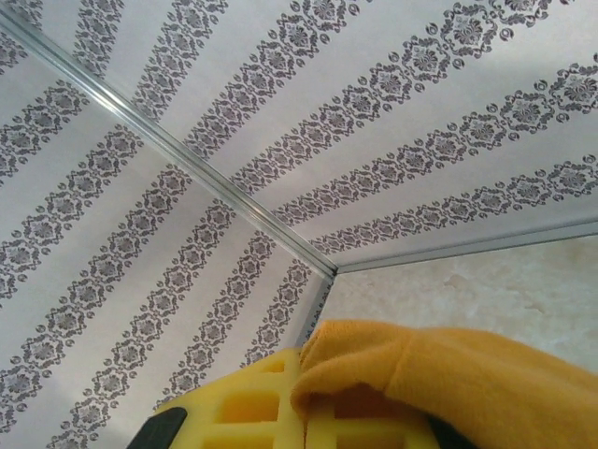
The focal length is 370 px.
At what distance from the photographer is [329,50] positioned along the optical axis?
51.4cm

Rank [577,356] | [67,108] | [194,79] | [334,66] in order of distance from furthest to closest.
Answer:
[67,108] → [194,79] → [334,66] → [577,356]

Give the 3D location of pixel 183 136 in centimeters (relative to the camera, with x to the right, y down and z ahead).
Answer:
(-26.1, -20.9, 82.9)

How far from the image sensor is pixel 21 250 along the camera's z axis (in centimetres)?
66.8

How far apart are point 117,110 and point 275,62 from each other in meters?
0.426

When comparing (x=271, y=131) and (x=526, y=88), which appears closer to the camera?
(x=526, y=88)

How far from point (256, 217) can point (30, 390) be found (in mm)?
568

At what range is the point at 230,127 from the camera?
0.740m

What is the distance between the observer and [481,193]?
608mm

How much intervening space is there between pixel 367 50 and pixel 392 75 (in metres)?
0.049

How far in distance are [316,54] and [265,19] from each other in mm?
86

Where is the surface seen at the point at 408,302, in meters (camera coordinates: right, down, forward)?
(0.214, 0.145, 0.718)

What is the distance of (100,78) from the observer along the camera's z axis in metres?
0.774

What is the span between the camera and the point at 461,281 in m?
0.651

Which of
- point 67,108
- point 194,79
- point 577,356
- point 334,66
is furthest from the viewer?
point 67,108

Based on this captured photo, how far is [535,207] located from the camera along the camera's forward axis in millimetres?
581

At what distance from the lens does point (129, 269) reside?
76.6 centimetres

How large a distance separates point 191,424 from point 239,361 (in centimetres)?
86.0

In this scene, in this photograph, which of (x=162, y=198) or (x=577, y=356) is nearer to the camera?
(x=577, y=356)

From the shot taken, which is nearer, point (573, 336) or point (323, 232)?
point (573, 336)

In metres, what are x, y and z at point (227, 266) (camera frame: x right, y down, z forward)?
(-0.174, 0.091, 0.892)

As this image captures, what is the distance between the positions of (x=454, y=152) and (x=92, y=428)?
80.5 cm

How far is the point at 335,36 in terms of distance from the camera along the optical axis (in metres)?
0.494
